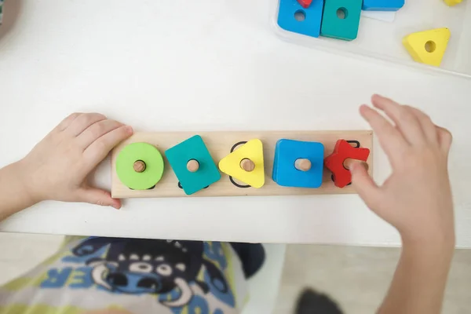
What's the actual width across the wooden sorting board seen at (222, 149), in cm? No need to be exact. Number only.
6

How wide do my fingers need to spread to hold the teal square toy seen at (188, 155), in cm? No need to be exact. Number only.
5

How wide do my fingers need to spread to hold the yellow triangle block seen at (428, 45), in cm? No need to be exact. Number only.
4

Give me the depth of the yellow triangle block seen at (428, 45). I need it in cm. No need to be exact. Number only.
54

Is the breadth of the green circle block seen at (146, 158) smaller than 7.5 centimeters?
yep

